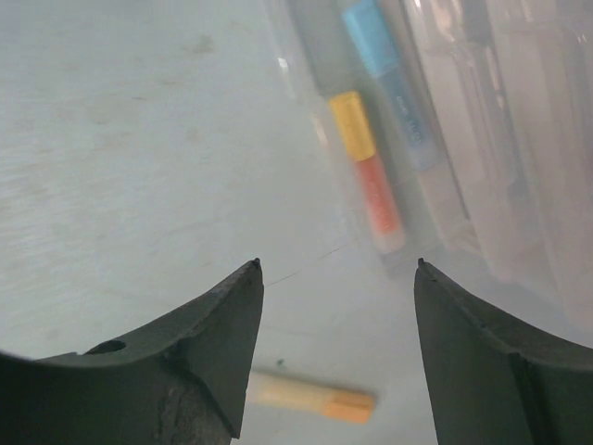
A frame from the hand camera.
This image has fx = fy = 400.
If a tape measure were stretched from the blue marker located at [364, 22] to the pale yellow marker located at [271, 391], which way would it unroll in the image, left or right? Answer in JSON. Answer: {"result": "left"}
If a scanner swept across the photo starting from its right edge, which would it reach first, the blue marker located at [364, 22] or the pale yellow marker located at [271, 391]? Answer in JSON. Answer: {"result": "the blue marker"}
Scanning the photo from top to bottom, which of the pale yellow marker located at [271, 391] or the yellow cap located at [346, 104] would you reach first? Answer in JSON. Answer: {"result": "the yellow cap"}
